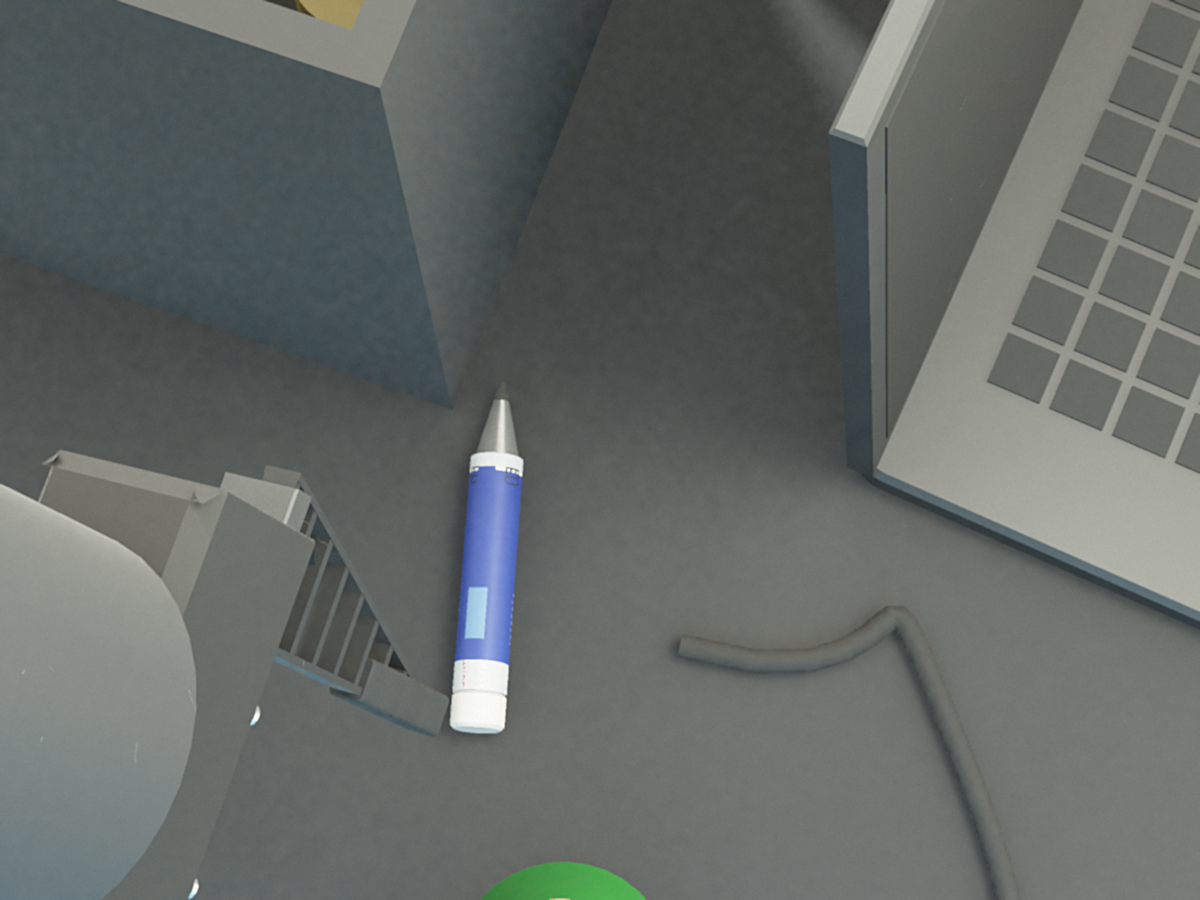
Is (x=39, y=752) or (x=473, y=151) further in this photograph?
(x=473, y=151)

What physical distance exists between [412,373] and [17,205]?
0.115 metres

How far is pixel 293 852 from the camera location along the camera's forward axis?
0.603 metres

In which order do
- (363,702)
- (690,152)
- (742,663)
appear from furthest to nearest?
(690,152) → (742,663) → (363,702)

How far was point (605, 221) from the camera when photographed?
2.138 ft

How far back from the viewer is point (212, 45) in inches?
17.08

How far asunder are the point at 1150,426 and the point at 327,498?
0.234 metres

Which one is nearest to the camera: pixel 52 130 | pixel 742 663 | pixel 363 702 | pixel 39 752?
pixel 39 752

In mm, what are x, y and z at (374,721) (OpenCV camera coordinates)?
(-63, 75, 613)

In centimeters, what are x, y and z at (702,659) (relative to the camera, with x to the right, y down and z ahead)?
(2.8, 5.8, 61.2)

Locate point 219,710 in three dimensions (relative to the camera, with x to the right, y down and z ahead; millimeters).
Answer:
(-70, 48, 404)

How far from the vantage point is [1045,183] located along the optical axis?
2.107 feet

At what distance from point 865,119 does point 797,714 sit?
0.233 m

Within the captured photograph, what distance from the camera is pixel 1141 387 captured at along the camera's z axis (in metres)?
0.626

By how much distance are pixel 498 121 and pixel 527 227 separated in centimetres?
9.7

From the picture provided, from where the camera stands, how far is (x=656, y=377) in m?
0.639

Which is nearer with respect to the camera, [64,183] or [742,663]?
[64,183]

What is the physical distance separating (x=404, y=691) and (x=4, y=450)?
20.0 cm

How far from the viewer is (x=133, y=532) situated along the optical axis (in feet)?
1.296

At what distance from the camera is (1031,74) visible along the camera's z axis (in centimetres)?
60.6

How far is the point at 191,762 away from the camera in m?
0.400

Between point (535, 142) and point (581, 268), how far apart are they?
0.045 metres
